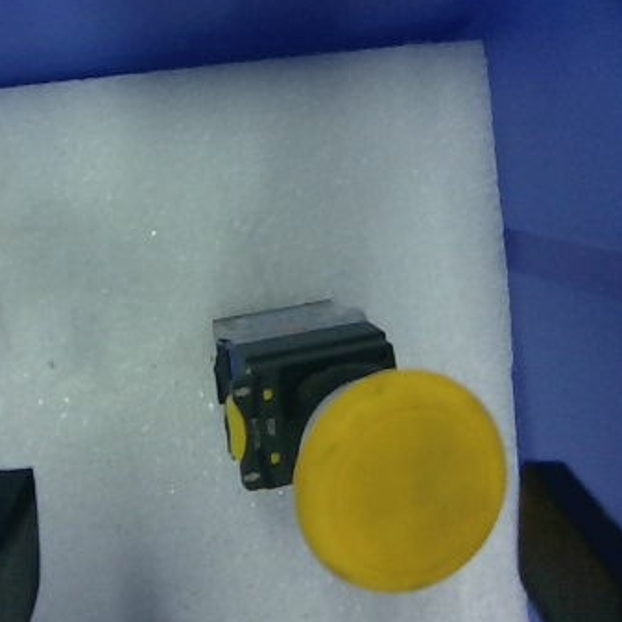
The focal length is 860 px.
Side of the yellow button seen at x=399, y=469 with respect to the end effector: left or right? Right.
